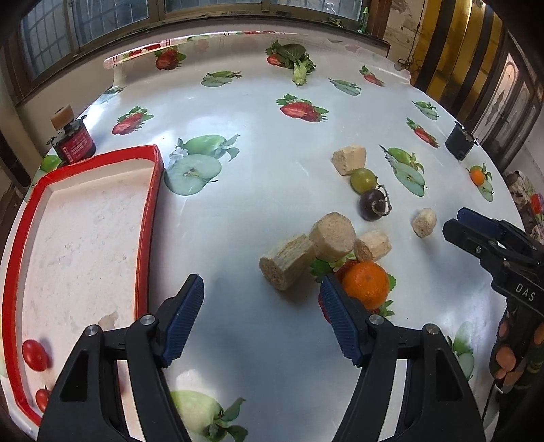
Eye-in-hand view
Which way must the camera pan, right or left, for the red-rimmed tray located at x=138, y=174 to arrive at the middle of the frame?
Left
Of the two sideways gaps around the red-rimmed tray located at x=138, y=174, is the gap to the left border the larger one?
No
